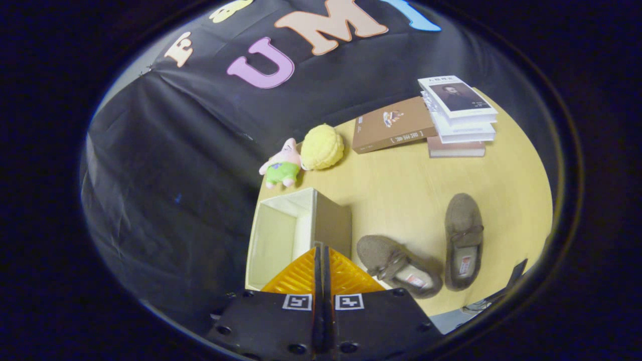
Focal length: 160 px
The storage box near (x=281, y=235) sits 475mm from the camera.
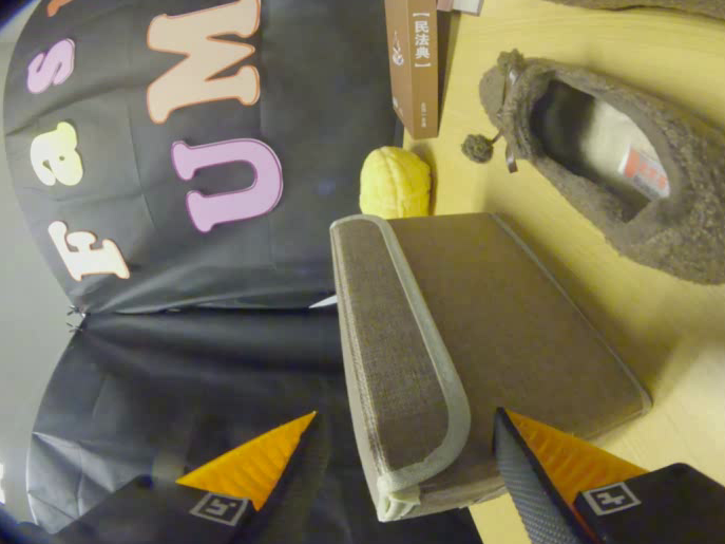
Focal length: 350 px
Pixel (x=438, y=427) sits 139mm from the camera.
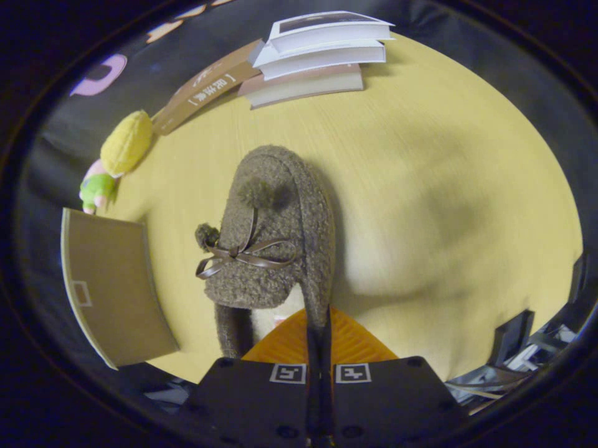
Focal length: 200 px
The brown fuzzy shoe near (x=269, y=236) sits 124mm from the camera.
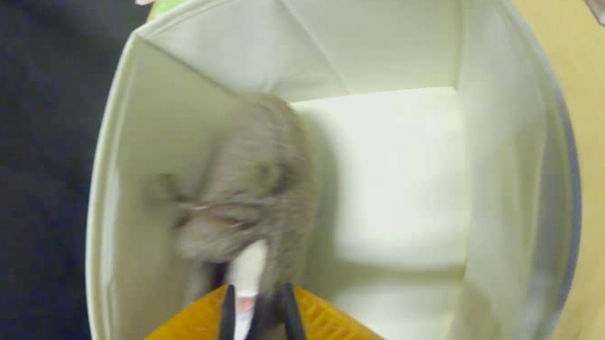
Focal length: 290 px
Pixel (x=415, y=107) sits 243mm from the camera.
